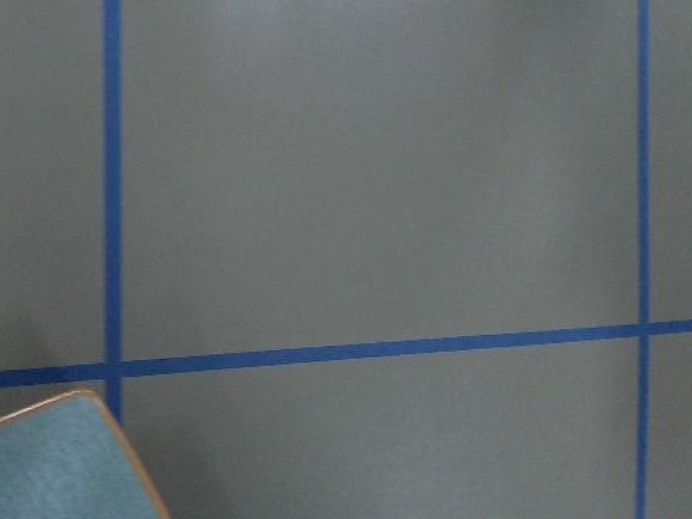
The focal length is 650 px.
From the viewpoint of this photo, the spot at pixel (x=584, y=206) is 52.4 centimetres away.
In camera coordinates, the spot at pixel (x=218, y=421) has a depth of 41.8 centimetres.
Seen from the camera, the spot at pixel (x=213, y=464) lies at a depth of 41.8 centimetres.
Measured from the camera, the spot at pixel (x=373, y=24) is 44.8 centimetres away.
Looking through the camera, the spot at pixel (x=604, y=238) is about 53.3 centimetres away.
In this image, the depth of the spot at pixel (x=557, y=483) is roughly 52.5 centimetres.
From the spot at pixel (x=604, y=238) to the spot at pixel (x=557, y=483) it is 19.7 centimetres.
